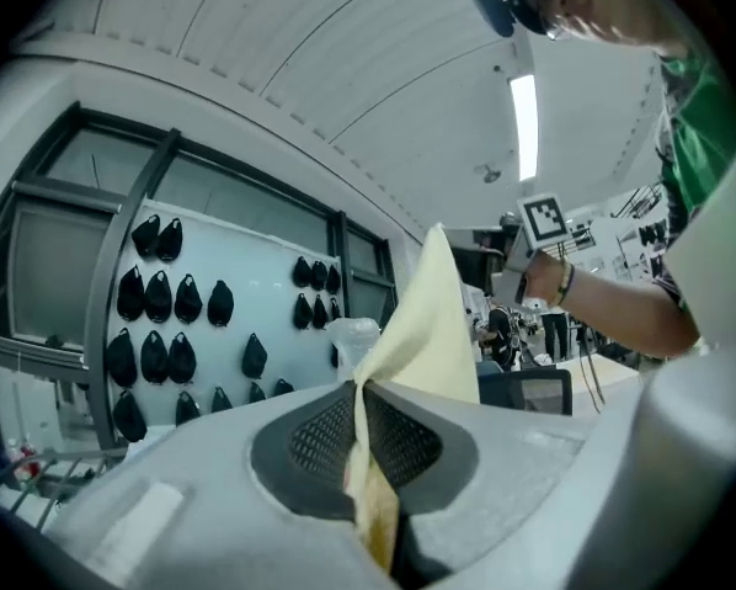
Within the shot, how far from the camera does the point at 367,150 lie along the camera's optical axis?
154.8cm

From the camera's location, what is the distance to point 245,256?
1.120 meters

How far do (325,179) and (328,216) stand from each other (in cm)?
48.0

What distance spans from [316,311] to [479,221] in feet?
10.475

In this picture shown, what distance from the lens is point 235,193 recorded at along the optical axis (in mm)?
1180

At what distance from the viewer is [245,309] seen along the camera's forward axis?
1.059 meters

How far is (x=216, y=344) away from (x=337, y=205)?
169.8cm

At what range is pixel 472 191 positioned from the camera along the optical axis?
87.29 inches

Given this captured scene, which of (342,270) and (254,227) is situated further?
(342,270)

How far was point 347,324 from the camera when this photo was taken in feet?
3.413

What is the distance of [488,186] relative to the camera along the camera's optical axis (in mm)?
2098

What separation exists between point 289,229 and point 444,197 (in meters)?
2.121

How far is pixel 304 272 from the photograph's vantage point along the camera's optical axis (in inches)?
56.86

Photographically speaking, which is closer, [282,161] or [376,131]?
[282,161]

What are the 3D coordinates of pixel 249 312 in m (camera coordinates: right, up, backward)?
(-0.767, -0.118, -1.076)

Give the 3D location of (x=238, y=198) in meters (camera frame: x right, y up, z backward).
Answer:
(-1.040, 0.769, -1.195)

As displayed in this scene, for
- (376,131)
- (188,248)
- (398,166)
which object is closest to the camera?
(188,248)

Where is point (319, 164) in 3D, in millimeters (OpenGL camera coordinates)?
(-422, 1158, -1403)

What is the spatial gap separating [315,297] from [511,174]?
9.364 feet

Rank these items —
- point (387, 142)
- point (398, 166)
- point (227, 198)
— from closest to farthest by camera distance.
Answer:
1. point (227, 198)
2. point (387, 142)
3. point (398, 166)

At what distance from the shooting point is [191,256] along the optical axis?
2.723ft

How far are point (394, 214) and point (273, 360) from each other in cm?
222.1
